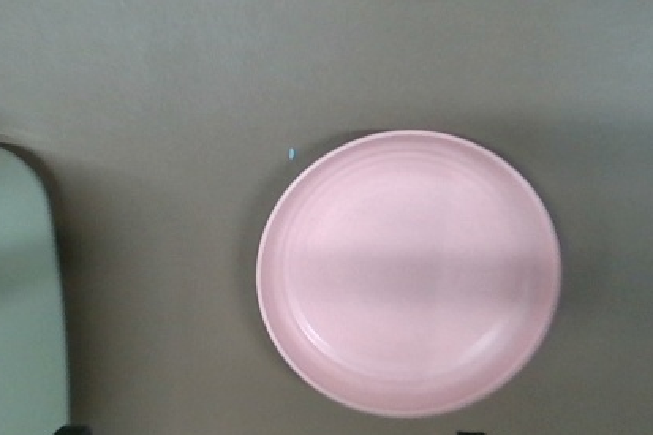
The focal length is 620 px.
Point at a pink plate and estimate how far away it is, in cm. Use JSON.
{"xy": [408, 272], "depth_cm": 42.8}
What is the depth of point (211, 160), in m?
0.415
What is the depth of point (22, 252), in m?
0.372
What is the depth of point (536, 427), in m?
0.455
